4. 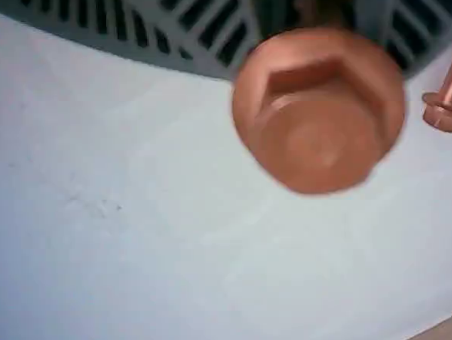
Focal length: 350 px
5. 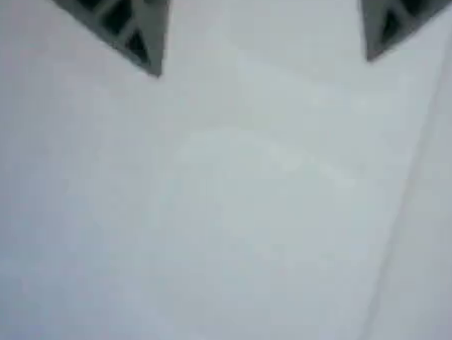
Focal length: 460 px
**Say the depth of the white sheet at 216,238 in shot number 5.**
258mm

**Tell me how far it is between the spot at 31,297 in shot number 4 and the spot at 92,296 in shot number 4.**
40mm

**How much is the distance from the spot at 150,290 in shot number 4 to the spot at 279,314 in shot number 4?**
95mm

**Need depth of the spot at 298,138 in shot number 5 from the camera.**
252mm

